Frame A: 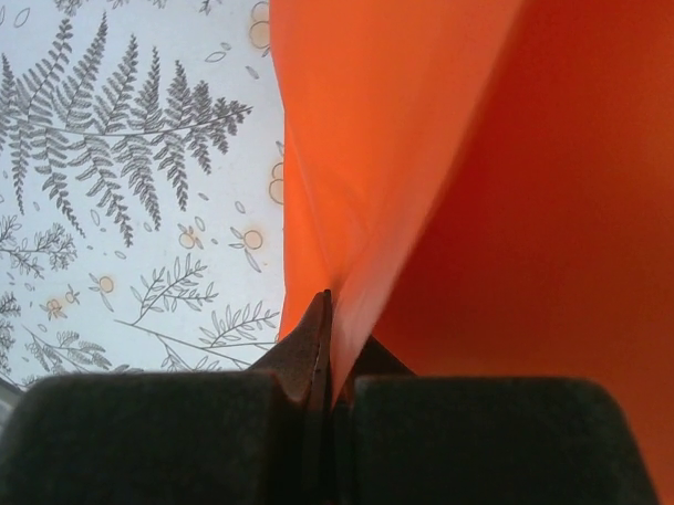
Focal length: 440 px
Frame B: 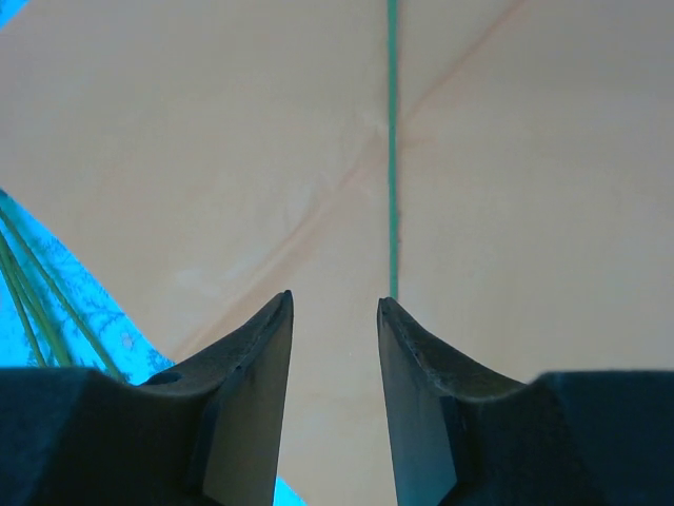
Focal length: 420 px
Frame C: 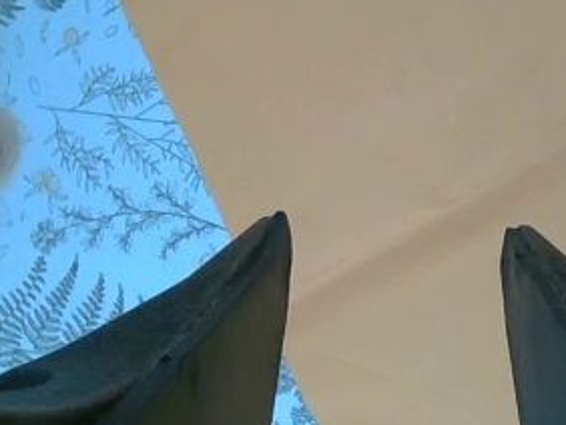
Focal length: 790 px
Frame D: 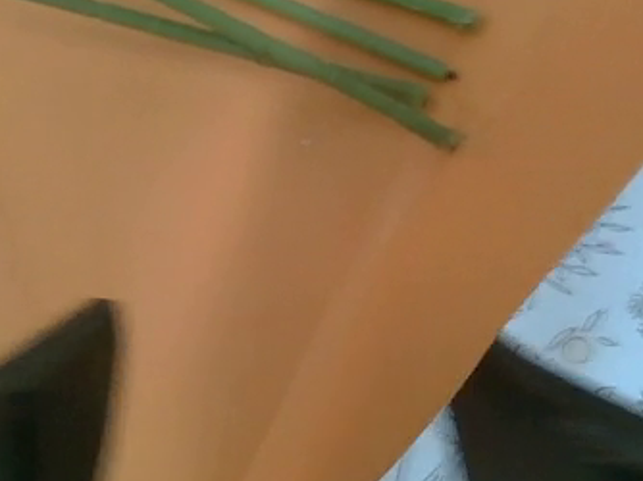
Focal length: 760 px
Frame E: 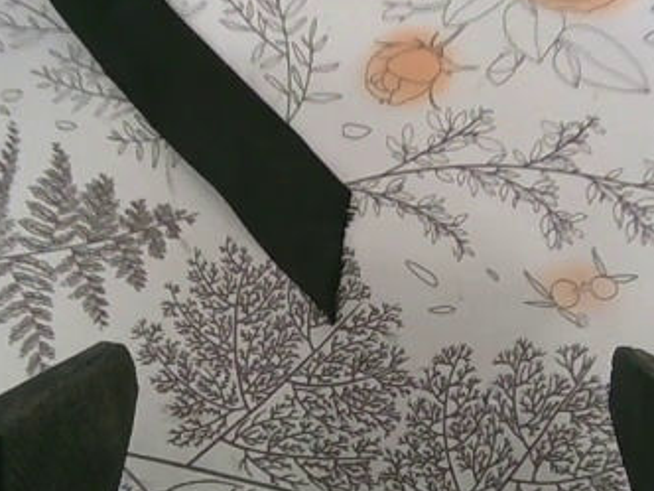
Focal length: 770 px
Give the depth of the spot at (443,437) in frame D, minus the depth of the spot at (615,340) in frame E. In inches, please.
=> 1.9 inches.
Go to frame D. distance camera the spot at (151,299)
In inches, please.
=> 8.8 inches.
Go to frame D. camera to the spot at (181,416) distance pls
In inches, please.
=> 8.6 inches.
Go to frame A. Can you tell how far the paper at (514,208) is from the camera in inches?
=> 5.8 inches.
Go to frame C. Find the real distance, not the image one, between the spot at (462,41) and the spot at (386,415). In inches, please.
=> 6.5 inches.
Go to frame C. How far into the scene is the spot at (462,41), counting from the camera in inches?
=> 12.9 inches.
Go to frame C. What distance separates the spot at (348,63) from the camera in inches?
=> 13.9 inches.
